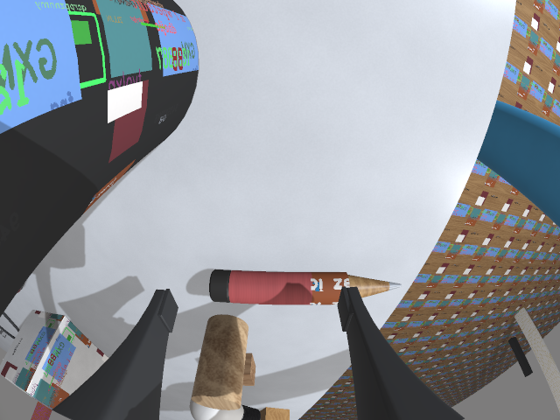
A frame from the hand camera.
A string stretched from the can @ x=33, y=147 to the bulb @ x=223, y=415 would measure 29 centimetres.
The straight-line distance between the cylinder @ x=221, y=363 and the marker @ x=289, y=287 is 7 centimetres.
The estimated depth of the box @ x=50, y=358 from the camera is 15 centimetres.
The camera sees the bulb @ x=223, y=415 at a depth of 21 centimetres.
